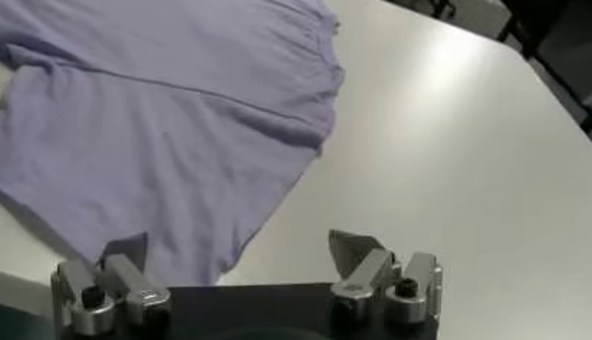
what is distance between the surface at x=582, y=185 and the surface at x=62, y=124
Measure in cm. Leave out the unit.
44.6
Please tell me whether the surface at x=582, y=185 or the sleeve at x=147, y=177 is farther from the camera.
surface at x=582, y=185
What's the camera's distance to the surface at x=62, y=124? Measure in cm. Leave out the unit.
26.9
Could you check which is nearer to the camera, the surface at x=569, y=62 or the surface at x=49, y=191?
surface at x=49, y=191
